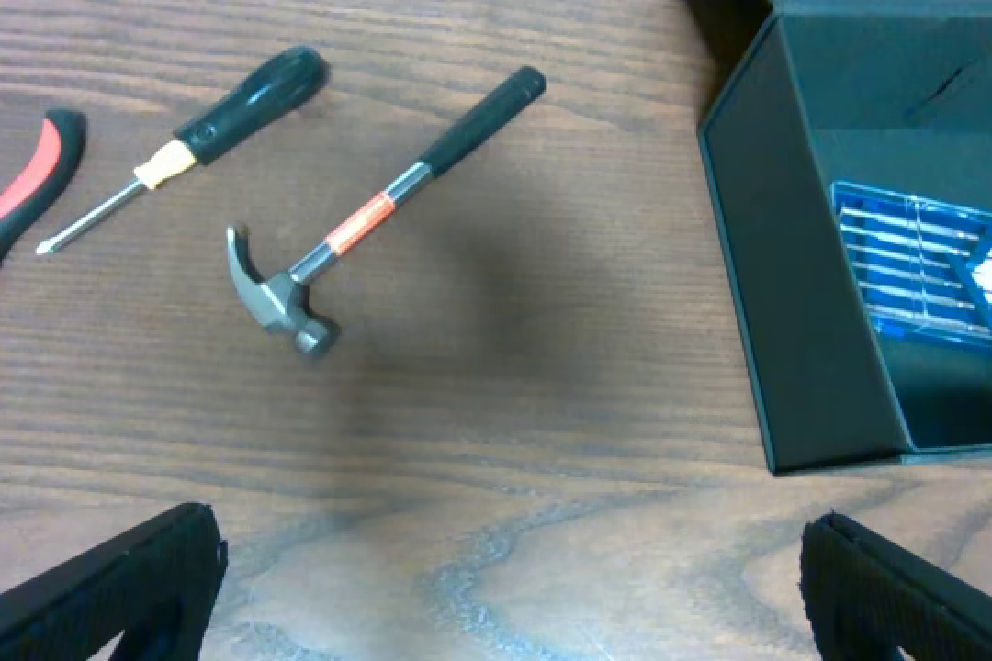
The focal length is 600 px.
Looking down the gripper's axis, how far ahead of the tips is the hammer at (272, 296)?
157 mm.

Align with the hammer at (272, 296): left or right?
Left.

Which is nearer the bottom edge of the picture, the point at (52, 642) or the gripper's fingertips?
The point at (52, 642).

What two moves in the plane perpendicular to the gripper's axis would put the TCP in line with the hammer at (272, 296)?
Left by 100 mm, down by 23 mm.

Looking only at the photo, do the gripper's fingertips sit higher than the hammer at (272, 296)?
No.

